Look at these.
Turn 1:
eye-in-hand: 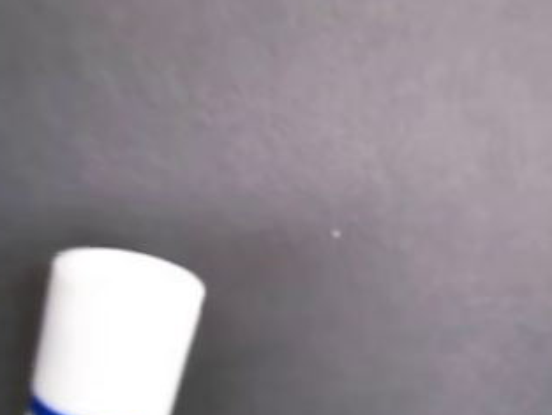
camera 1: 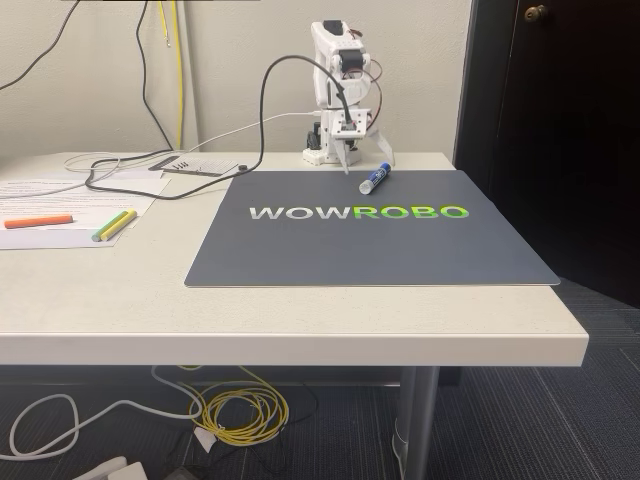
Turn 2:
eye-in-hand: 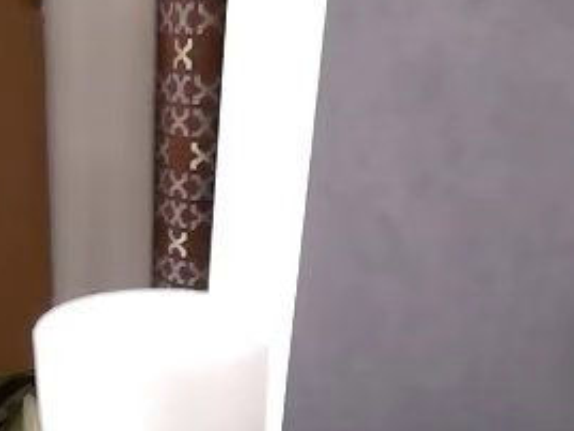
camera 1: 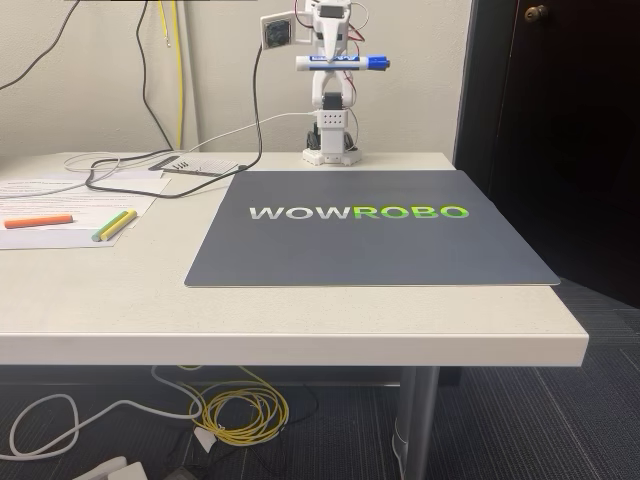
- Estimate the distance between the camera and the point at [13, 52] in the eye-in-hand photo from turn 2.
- 0.631 meters
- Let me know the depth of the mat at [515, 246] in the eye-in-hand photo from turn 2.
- 0.272 meters
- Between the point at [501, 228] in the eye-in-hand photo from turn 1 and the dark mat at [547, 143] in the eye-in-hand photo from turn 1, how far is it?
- 0.013 meters
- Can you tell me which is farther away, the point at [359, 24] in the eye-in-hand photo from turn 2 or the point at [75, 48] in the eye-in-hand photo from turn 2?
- the point at [75, 48] in the eye-in-hand photo from turn 2
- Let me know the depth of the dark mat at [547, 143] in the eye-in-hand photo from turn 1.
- 0.084 meters
